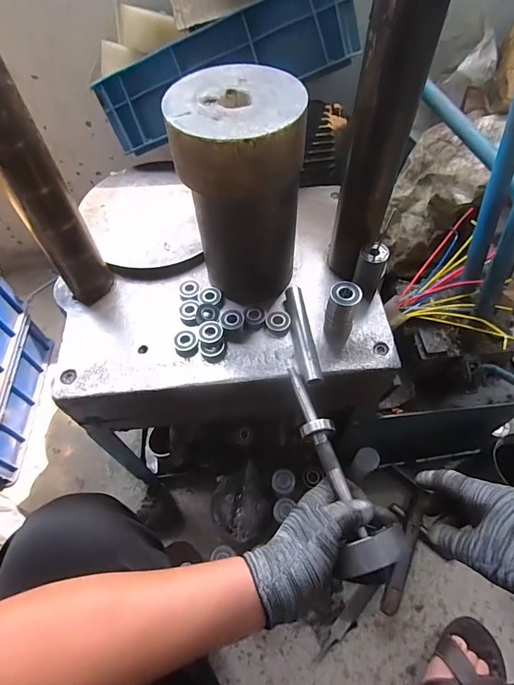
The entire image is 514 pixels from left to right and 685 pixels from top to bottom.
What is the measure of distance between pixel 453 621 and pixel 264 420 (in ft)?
1.601

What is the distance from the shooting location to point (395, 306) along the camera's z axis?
65.2 cm

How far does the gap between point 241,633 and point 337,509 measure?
0.131 m

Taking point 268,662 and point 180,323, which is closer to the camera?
point 180,323

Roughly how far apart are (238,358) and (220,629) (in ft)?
0.976

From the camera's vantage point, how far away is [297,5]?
578 mm

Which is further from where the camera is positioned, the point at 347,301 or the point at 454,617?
the point at 454,617

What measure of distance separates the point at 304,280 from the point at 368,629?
2.123ft

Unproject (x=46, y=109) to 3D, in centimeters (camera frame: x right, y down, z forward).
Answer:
(-49.7, -55.3, 93.3)

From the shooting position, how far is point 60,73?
2.876 feet

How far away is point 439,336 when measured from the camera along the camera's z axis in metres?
0.634

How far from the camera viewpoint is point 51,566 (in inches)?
14.29

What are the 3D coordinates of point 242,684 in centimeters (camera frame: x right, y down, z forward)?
(-2.5, 59.6, 68.6)

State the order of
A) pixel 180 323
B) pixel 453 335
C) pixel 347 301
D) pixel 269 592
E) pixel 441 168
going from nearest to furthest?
pixel 269 592 < pixel 347 301 < pixel 180 323 < pixel 453 335 < pixel 441 168

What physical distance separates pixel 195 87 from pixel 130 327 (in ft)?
1.033

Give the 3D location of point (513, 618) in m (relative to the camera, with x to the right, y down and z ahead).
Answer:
(0.472, 0.508, 0.725)

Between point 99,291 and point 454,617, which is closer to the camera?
point 99,291

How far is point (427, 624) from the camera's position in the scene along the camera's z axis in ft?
2.383

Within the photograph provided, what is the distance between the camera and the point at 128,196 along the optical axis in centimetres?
68.8

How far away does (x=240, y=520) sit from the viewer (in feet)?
2.597

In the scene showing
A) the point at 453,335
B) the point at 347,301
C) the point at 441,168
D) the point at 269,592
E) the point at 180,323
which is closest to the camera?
the point at 269,592

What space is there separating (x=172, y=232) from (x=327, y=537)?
494 millimetres

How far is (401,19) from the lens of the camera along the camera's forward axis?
337 mm
